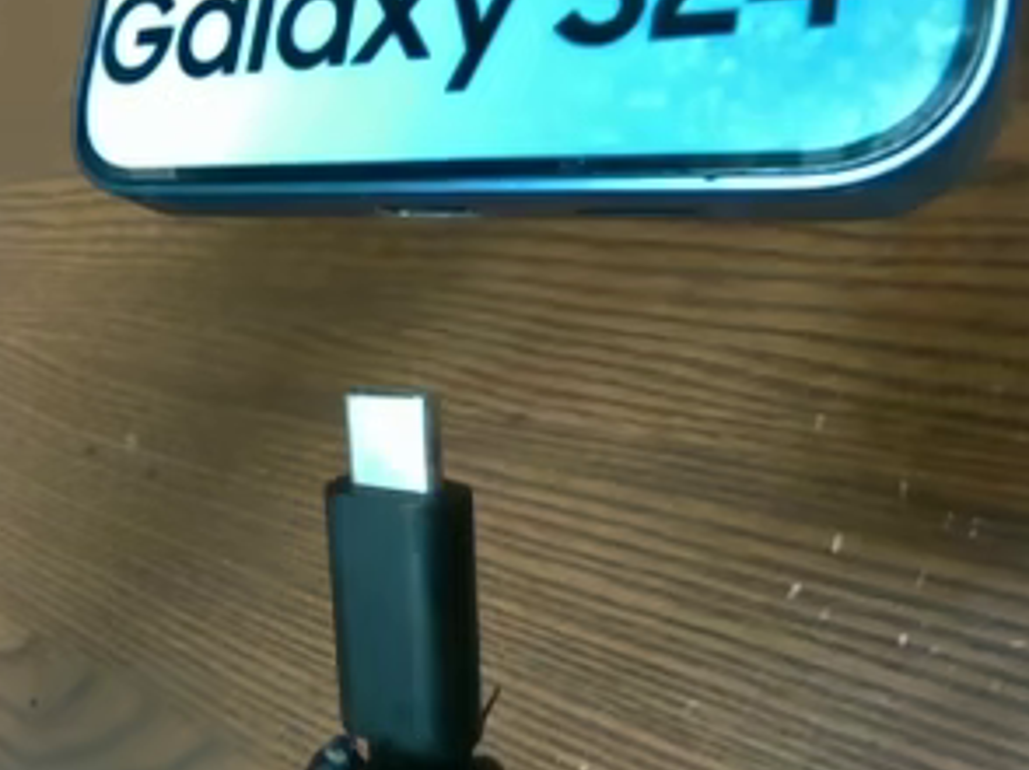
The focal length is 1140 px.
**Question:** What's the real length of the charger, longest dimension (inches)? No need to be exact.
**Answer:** 1 in

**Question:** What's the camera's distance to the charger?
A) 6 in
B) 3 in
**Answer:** B

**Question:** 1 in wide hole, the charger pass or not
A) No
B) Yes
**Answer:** B

